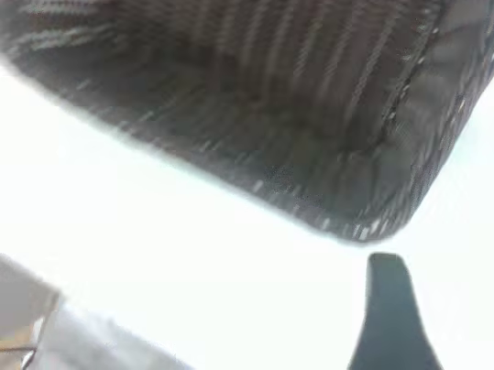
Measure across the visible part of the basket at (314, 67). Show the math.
Real size ≈ 27.0 cm
Opposite edges: (42, 86), (485, 86)
Size in pixels = 485 - 42 = 443 px
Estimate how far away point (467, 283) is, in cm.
41.2
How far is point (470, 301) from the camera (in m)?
0.414
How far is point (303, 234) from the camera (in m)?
0.440
